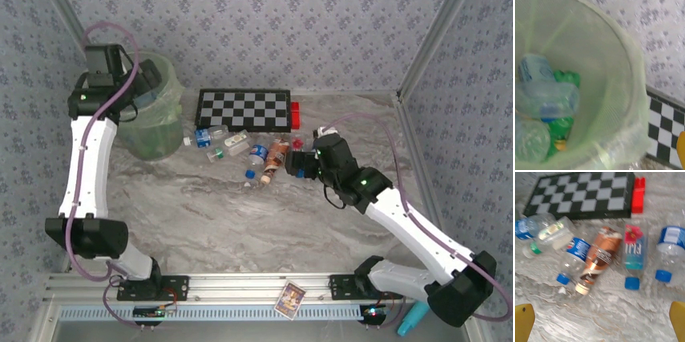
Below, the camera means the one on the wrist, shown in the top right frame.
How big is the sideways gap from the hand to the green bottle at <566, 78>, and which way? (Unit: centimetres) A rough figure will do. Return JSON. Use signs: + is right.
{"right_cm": -4}
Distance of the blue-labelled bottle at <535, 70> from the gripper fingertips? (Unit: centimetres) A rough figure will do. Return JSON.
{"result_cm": 26}
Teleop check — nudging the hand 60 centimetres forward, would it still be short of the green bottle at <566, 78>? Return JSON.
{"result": false}
